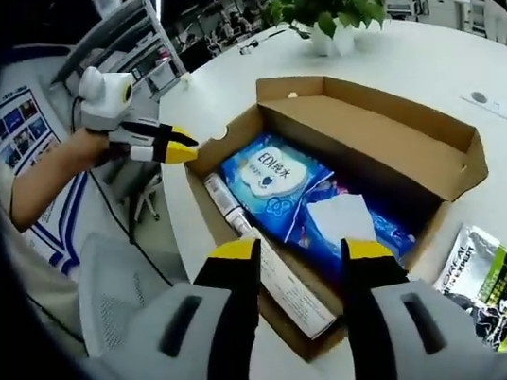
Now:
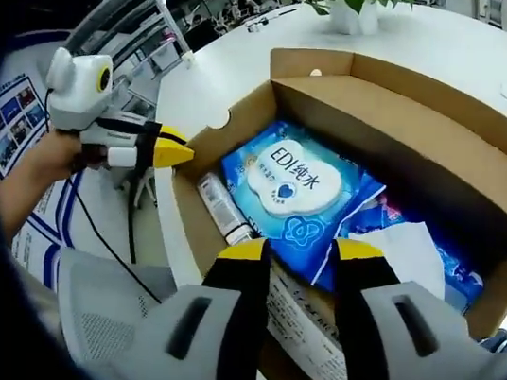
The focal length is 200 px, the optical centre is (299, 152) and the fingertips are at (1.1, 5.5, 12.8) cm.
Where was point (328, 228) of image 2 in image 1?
[296, 203]
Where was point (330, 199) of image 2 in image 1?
[298, 184]
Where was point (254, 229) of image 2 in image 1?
[246, 209]
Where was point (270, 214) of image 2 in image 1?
[256, 196]
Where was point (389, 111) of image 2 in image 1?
[348, 123]
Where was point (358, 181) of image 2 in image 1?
[316, 170]
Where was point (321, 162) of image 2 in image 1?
[293, 160]
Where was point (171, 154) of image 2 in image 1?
[180, 154]
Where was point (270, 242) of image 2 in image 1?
[256, 216]
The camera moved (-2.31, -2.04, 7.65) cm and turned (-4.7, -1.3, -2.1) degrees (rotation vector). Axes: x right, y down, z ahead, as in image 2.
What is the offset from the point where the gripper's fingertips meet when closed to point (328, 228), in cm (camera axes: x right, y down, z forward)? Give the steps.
Same point in image 1: (296, 203)
Lens distortion: too large to triangulate
Depth ≈ 14.7 cm
Right of the camera ≈ 2.3 cm
Down from the camera ≈ 6.0 cm
From the fingertips = (right, down, depth) - fingertips = (2.3, 6.0, 14.7) - (1.1, 5.5, 12.8) = (1.2, 0.5, 1.9) cm
If I closed now, would that point be between the fingertips? no
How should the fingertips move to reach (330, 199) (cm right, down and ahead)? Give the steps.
Same point in image 1: (298, 184)
Lens distortion: small
Without the rotation = (298, 184) rotated by (4.7, 1.3, 2.1) degrees = (302, 167)
Parallax in y = 167 - 199 = -32 px
Pixels from centre = 167 - 152 = 15 px
Depth = (focal length × move down - pixels from centre × move ahead) / parallax = (200 × (-2.04) - 15 × 7.65) / (-32) = (-408 - 114.75) / (-32) = -522.75 / (-32) = 16.3 cm
Right of the camera ≈ 2.6 cm
Down from the camera ≈ 4.0 cm
From the fingertips = (right, down, depth) - fingertips = (2.6, 4.0, 16.3) - (1.1, 5.5, 12.8) = (1.5, -1.5, 3.5) cm
If I closed now, would that point be between the fingertips? no
